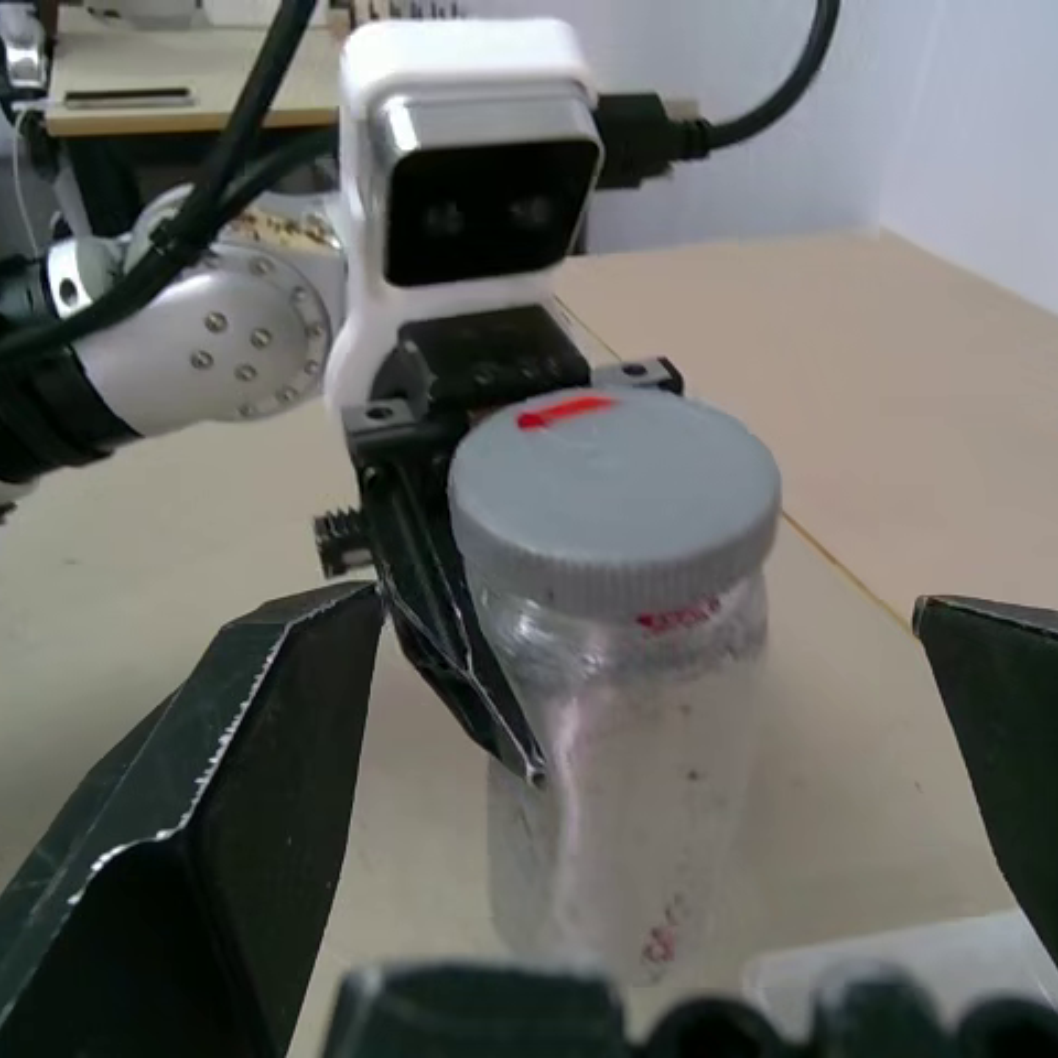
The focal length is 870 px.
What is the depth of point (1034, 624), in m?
0.081
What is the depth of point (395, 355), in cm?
18.2
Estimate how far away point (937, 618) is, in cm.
9.8
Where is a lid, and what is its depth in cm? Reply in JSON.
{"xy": [600, 501], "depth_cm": 11.9}
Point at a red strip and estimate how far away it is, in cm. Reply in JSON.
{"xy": [580, 406], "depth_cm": 14.2}
